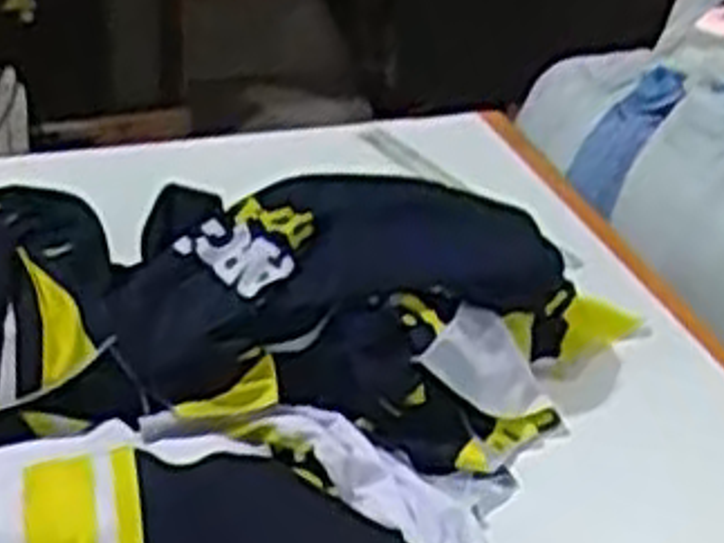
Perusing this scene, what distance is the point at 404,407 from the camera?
3.041ft

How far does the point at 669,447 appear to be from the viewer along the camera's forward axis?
992 mm

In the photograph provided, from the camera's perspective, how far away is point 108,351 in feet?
3.077

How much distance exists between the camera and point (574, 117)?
4.160 feet

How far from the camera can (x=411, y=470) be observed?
909 mm

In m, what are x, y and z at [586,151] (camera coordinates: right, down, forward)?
(0.204, -0.109, 1.272)

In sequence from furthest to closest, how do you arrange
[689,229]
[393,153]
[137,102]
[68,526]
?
[137,102]
[393,153]
[689,229]
[68,526]

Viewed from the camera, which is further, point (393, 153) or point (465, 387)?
point (393, 153)

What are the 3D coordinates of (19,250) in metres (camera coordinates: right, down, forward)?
(-0.245, -0.015, 0.986)

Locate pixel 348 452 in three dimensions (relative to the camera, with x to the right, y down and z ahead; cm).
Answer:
(-0.9, 11.7, 89.6)

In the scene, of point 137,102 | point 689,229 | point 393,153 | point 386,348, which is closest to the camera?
point 386,348

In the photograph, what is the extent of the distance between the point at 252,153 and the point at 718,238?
429 millimetres

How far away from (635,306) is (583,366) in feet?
0.335

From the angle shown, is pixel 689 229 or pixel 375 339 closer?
pixel 375 339

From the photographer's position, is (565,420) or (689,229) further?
(689,229)

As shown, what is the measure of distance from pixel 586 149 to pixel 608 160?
2.3 centimetres

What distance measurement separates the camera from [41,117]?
2377mm

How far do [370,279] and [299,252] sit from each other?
51 millimetres

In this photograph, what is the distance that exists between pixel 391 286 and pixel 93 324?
20.9 cm

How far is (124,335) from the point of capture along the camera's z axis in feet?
3.135

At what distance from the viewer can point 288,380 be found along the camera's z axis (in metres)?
0.920

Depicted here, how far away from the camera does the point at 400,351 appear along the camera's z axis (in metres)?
0.919

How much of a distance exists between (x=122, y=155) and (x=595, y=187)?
0.435m
